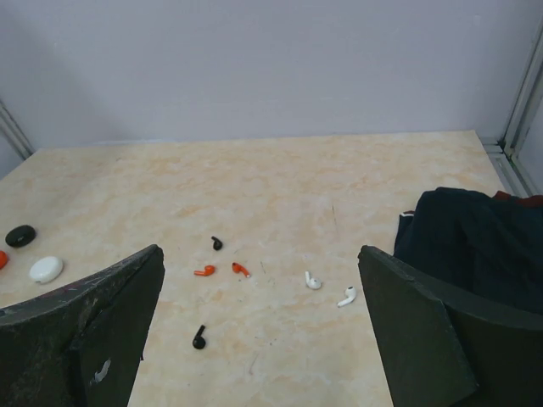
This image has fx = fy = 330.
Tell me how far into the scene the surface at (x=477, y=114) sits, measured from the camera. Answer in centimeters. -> 65.3 centimeters
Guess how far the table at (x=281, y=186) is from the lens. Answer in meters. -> 0.629 meters
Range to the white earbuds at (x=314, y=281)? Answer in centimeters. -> 45.1 centimeters
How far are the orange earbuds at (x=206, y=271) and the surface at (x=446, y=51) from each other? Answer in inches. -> 22.2 inches
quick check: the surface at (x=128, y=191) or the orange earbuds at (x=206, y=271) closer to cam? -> the orange earbuds at (x=206, y=271)
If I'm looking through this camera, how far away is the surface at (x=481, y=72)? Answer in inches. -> 23.6 inches
